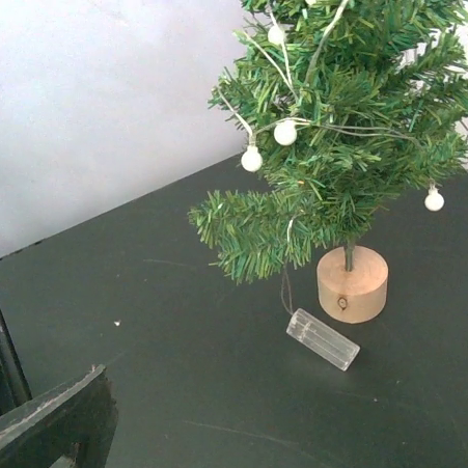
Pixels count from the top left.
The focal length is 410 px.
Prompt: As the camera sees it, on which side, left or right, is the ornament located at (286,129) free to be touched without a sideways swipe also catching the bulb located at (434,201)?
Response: Left

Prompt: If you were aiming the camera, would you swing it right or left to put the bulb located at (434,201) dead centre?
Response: Right

